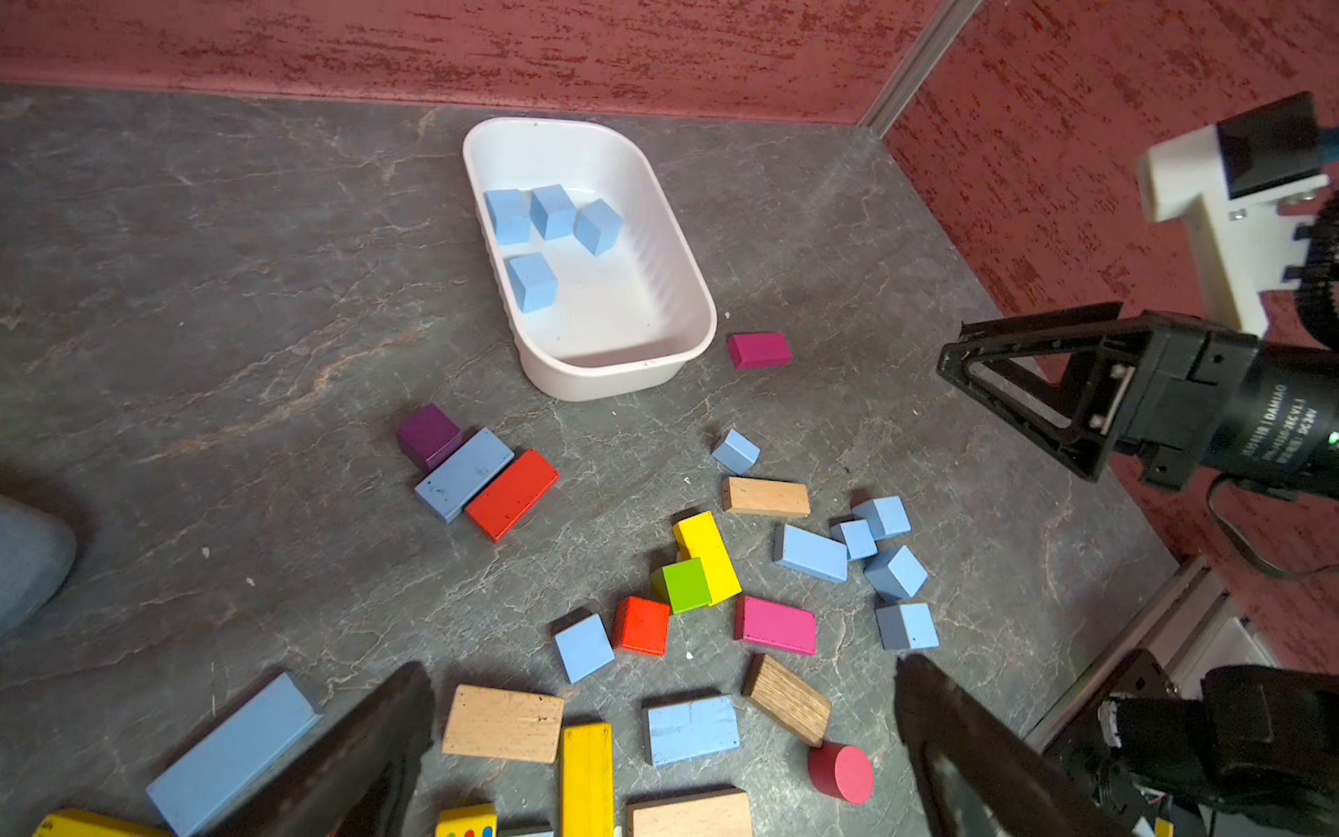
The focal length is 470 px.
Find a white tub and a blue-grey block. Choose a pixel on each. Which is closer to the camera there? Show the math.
White tub: pixel (630, 321), depth ≈ 43.7 cm
Blue-grey block: pixel (690, 730), depth ≈ 29.9 cm
Comparison: 29.9 < 43.7
Closer to the camera: blue-grey block
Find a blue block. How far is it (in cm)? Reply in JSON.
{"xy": [476, 463], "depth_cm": 32.4}
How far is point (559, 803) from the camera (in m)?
0.273
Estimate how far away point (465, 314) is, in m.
0.386
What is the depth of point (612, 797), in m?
0.271
